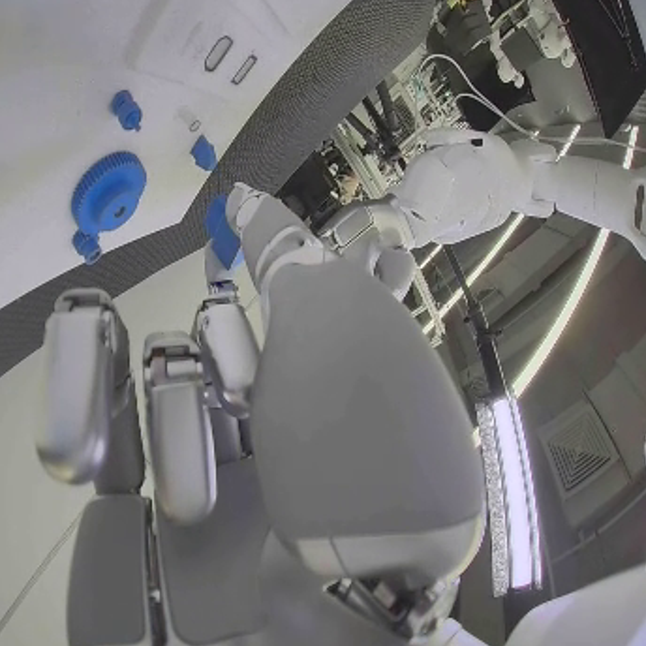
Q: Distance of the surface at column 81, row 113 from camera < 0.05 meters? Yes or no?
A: no
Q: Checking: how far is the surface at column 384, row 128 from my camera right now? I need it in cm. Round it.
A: 66
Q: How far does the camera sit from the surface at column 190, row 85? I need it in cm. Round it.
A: 13
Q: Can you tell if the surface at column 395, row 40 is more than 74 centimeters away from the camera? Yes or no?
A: no
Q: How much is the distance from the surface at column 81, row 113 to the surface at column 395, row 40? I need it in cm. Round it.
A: 46
